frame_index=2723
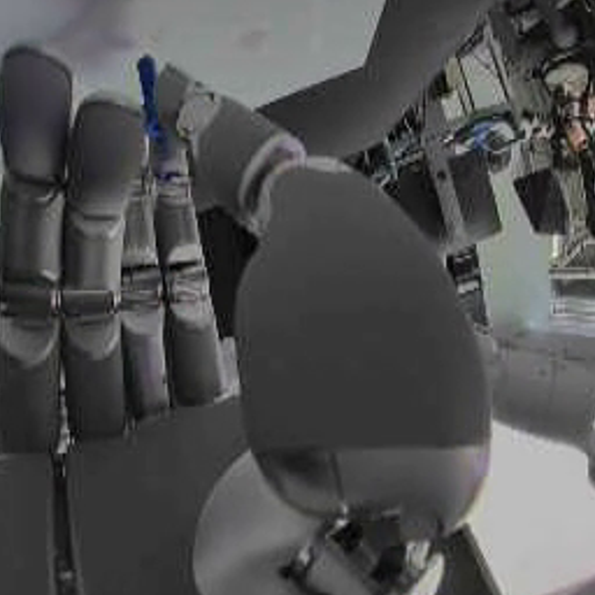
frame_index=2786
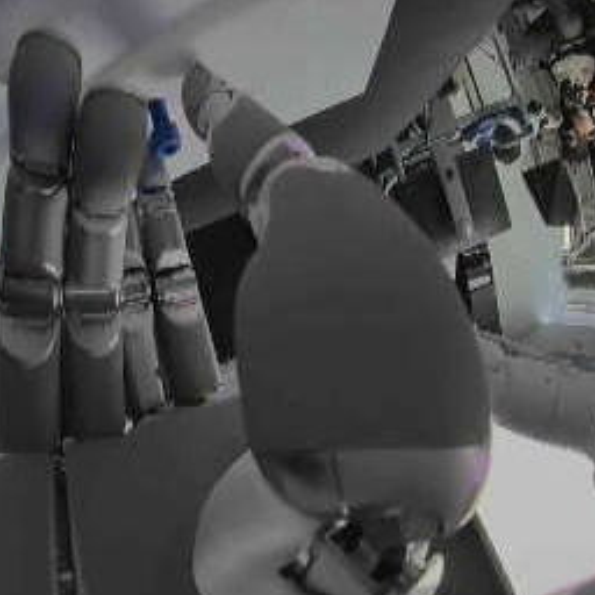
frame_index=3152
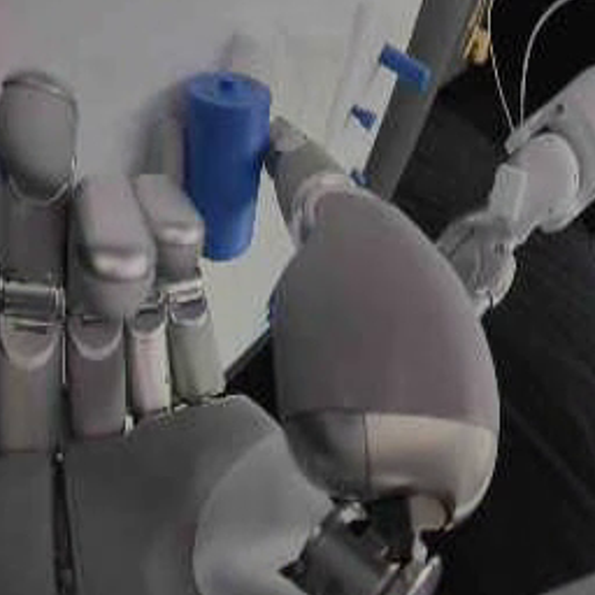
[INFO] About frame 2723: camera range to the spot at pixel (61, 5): 66 mm
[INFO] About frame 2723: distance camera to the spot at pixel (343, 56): 198 mm
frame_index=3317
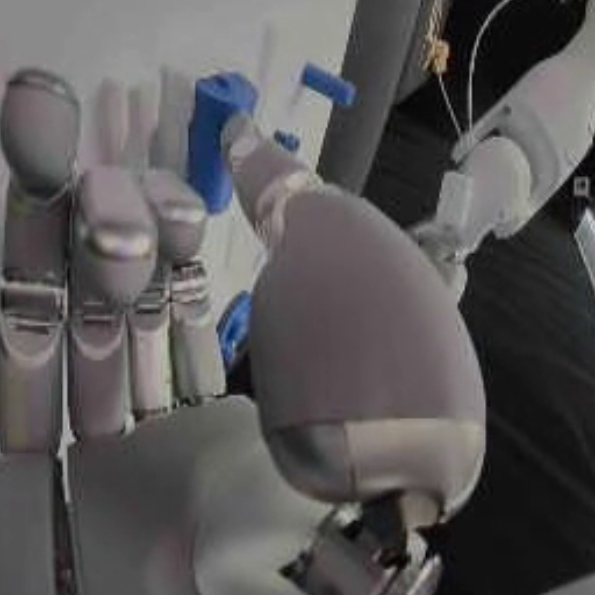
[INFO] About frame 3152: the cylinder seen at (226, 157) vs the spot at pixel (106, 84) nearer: the spot at pixel (106, 84)
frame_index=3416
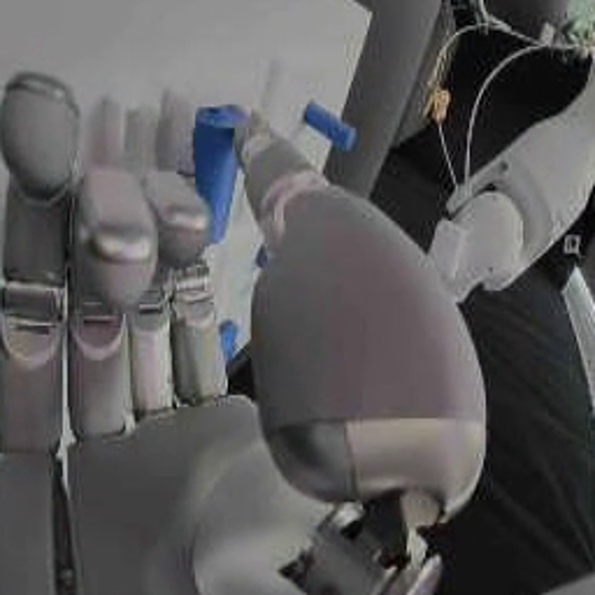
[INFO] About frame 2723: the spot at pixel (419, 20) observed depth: 185 mm
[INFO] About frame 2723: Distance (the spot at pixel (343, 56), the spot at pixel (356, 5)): 56 mm
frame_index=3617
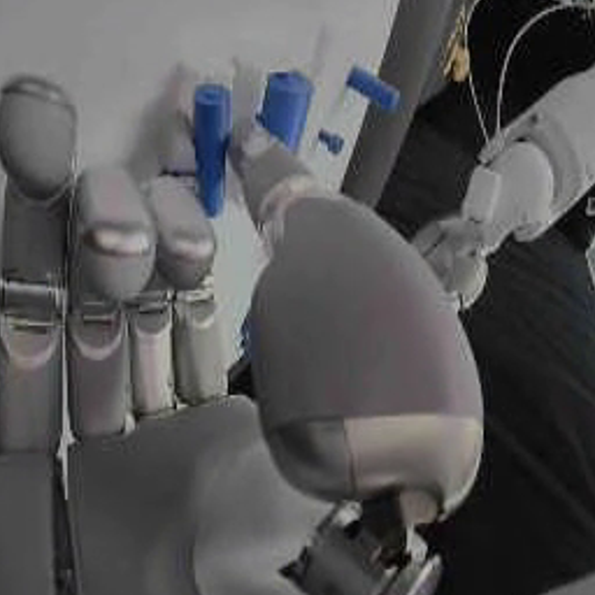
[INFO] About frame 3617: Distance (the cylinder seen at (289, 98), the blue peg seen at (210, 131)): 42 mm
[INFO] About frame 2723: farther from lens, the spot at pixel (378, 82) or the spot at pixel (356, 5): the spot at pixel (378, 82)
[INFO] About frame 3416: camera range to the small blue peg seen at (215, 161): 134 mm
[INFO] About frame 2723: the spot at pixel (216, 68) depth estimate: 149 mm
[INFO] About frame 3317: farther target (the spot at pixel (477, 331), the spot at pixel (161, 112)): the spot at pixel (477, 331)
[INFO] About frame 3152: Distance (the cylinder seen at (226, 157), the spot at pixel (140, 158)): 37 mm
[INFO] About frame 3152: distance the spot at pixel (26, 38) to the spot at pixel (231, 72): 80 mm
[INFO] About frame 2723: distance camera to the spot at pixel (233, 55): 143 mm
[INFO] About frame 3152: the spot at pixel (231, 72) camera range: 111 mm
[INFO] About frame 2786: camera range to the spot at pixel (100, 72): 85 mm
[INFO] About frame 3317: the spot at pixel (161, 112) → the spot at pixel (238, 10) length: 66 mm
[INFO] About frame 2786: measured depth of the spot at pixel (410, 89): 281 mm
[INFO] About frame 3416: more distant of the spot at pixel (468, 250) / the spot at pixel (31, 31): the spot at pixel (468, 250)
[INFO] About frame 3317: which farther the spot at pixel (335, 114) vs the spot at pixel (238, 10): the spot at pixel (335, 114)
